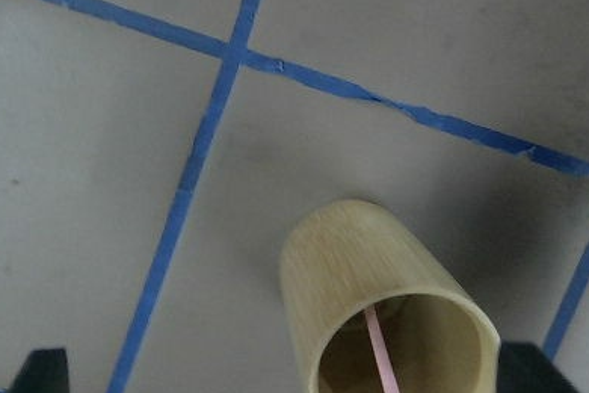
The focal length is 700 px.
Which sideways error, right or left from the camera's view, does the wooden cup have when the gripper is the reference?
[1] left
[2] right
2
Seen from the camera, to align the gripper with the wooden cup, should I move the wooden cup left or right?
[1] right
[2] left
2
